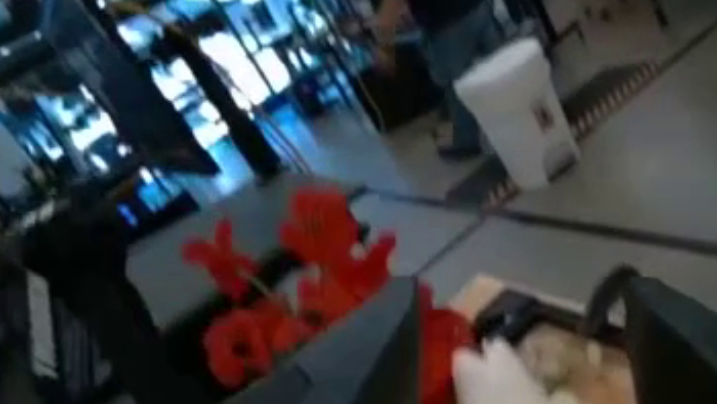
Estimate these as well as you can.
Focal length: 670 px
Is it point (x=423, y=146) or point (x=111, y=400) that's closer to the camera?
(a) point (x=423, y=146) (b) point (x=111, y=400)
b
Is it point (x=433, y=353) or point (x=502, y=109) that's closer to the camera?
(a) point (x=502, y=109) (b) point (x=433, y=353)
b
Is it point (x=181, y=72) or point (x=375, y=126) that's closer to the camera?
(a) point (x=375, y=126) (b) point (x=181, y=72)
b
